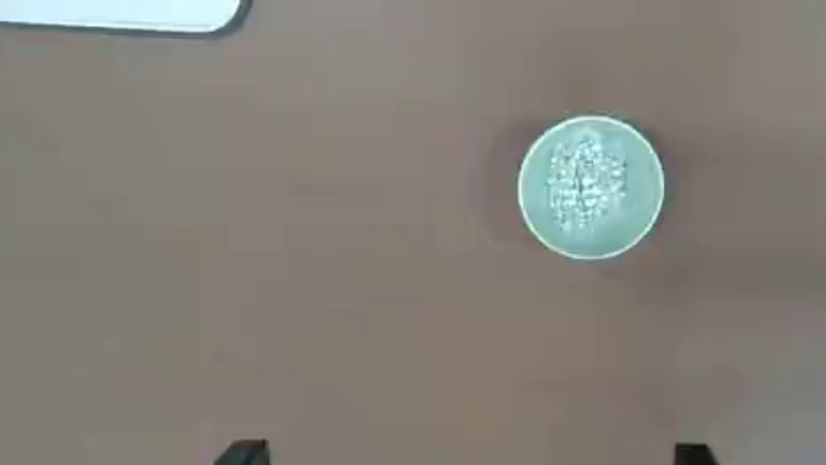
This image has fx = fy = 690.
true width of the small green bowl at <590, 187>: 0.13 m
